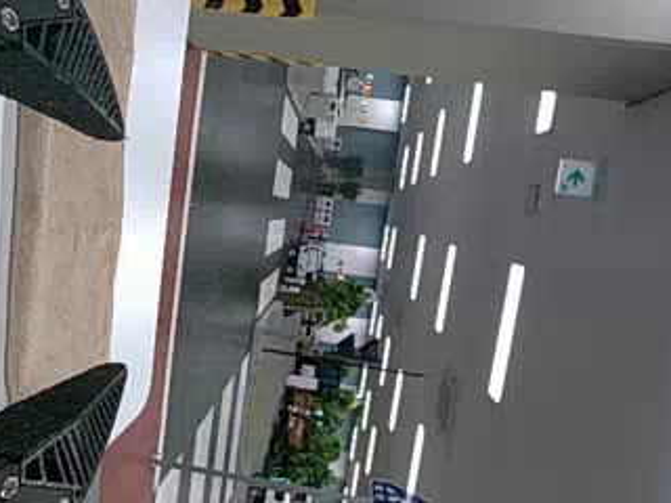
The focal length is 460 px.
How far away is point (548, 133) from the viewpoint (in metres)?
3.999

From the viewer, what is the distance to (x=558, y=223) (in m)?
3.601

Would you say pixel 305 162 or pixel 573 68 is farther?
pixel 305 162

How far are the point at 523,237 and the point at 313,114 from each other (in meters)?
5.324

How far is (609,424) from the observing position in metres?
2.634

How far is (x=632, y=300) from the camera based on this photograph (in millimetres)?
2595

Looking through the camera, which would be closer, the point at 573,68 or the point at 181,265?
the point at 573,68

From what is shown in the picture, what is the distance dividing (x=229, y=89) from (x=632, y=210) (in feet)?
9.972

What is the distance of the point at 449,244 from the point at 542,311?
339.1 cm

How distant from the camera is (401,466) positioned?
7810mm

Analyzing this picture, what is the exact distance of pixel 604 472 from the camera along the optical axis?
103.01 inches

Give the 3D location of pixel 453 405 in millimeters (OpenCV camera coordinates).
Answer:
(1420, 1865, 5614)

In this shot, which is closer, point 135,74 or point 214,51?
point 135,74

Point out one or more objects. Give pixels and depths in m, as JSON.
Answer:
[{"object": "towel", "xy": [70, 252], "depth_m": 0.417}]

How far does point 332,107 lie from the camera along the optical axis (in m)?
8.638

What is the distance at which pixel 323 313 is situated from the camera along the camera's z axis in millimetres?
9136

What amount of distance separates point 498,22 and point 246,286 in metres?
4.393

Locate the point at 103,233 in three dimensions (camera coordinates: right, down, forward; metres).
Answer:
(-0.252, -0.019, 0.476)
